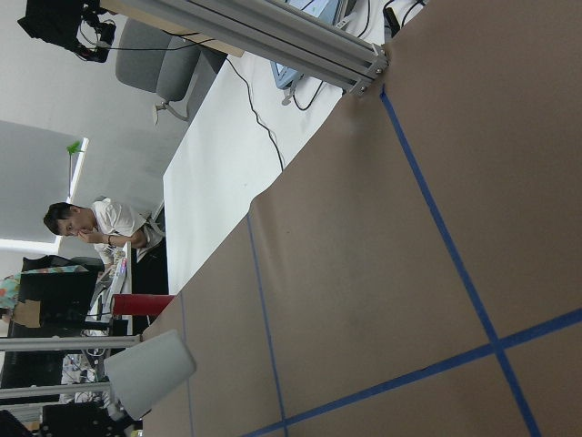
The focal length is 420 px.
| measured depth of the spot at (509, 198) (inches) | 16 |
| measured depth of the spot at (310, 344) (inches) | 24 |
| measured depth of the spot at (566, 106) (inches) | 15 |
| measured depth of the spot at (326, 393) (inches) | 23 |
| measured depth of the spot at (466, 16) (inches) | 19 |
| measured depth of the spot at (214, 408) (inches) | 33 |
